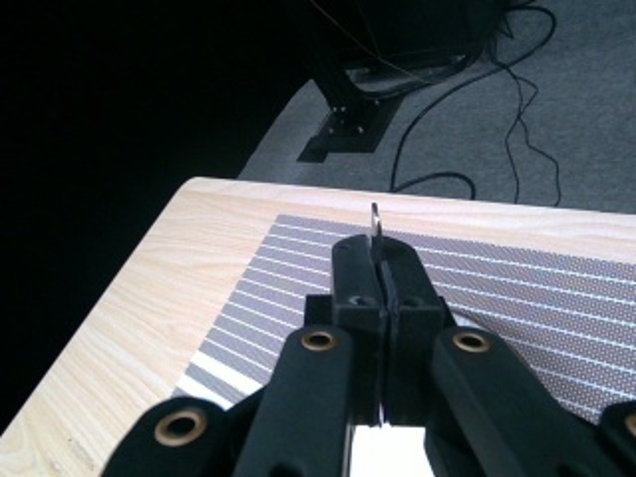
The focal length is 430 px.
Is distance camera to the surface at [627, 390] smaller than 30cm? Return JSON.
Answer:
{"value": true}
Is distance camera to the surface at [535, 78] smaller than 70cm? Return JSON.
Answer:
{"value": false}
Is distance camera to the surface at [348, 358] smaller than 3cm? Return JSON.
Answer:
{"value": false}
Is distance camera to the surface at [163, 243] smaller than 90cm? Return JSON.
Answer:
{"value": true}
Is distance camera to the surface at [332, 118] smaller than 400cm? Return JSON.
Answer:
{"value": true}
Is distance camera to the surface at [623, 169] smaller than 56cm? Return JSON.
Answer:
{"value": false}
